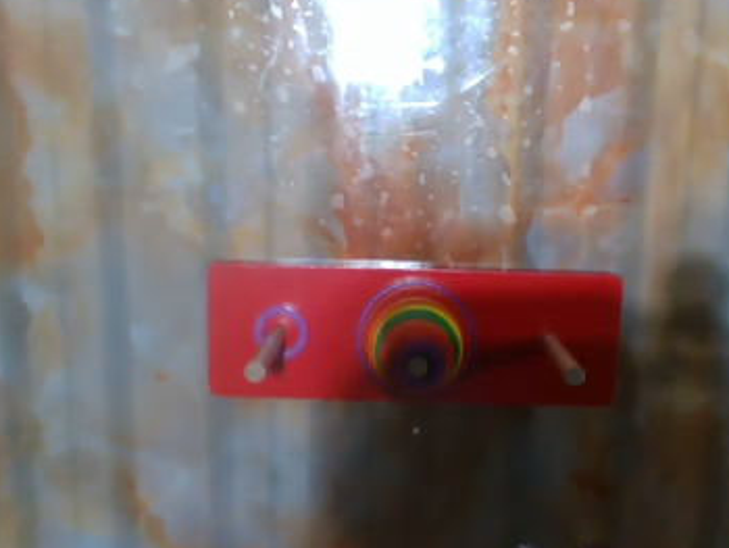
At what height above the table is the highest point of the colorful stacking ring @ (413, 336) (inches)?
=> 2.8 in
